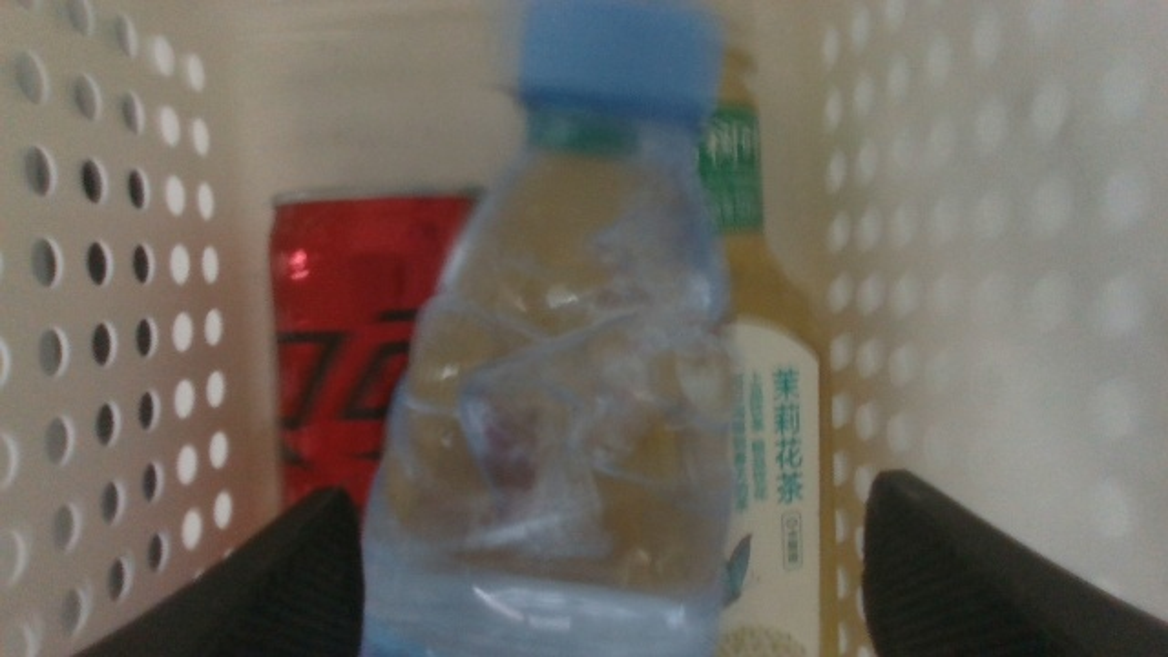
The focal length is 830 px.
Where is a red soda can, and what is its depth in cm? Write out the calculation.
Position in the image: (349, 347)
Edge pixels: (370, 199), (378, 459)
Size in the image = sqrt((378 - 370)^2 + (459 - 199)^2) = 260 px
True size ≈ 6.2 cm
Depth = focal length * true size / size in the image = 830 * 6.2 / 260 = 19.8 cm
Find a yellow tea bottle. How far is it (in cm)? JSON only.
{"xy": [776, 420], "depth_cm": 21.4}
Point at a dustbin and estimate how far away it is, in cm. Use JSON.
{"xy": [110, 274], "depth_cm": 18.0}
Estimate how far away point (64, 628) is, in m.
0.161
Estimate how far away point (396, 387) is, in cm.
19.6
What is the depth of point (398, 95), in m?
0.233
